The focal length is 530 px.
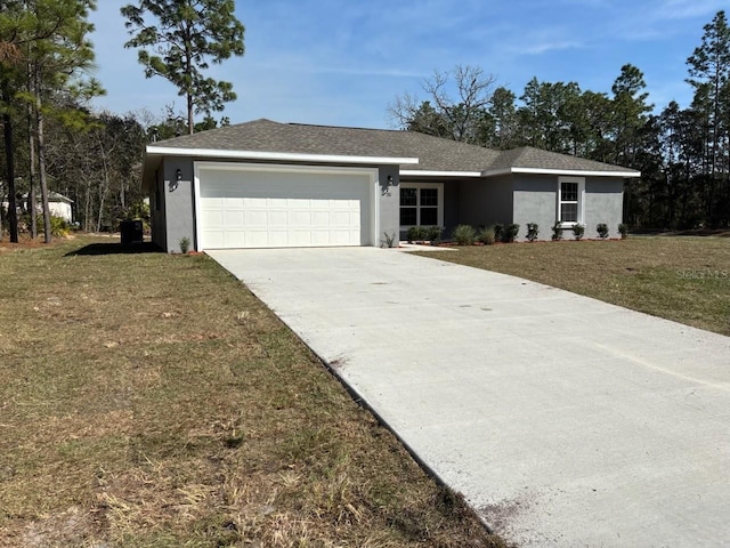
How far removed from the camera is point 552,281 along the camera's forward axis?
9164 millimetres

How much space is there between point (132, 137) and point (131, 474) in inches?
1698

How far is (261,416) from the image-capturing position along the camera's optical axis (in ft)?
11.5

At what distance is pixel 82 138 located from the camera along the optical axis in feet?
117

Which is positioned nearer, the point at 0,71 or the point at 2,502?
the point at 2,502

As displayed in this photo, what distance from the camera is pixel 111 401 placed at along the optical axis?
3.74m

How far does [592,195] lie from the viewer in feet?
63.8

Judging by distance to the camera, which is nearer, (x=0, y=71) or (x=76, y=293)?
(x=76, y=293)

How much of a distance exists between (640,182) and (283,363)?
140 ft

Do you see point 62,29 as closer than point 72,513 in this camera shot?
No

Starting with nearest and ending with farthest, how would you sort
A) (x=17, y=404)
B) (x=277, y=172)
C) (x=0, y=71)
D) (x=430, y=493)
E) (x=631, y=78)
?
(x=430, y=493) < (x=17, y=404) < (x=277, y=172) < (x=0, y=71) < (x=631, y=78)

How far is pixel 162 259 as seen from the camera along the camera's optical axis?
40.8 feet

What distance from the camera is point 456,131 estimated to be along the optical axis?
1619 inches

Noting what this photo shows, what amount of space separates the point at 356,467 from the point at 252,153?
1218 centimetres

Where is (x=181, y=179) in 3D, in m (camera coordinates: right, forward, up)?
(-4.73, 13.67, 2.43)

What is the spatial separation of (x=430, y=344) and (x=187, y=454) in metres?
2.84

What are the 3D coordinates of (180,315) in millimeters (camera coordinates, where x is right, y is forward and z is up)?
(-2240, 6438, -506)

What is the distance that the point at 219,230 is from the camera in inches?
562

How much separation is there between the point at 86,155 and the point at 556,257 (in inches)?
1327

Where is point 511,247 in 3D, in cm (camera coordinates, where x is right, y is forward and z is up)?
(435, 1573, 80)

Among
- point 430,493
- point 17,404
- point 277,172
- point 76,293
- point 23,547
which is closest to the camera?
point 23,547

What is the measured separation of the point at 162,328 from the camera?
19.1ft

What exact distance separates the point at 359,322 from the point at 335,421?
2.75 meters
